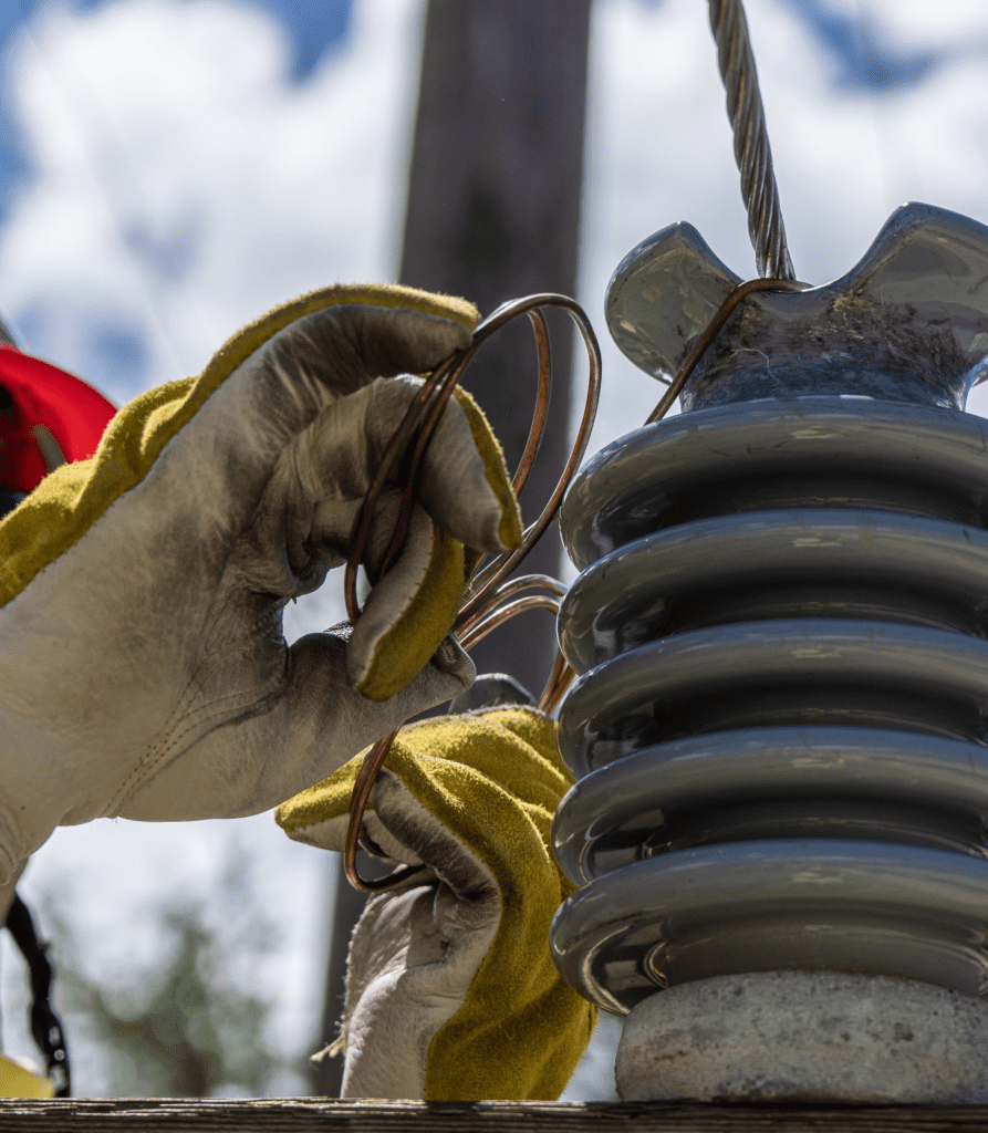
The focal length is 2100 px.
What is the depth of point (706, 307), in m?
0.63
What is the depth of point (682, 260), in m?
0.64
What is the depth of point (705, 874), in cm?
53.5
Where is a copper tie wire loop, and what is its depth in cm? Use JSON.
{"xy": [492, 575], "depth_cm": 65.7}
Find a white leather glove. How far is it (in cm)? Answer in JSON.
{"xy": [456, 914], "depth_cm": 72.3}
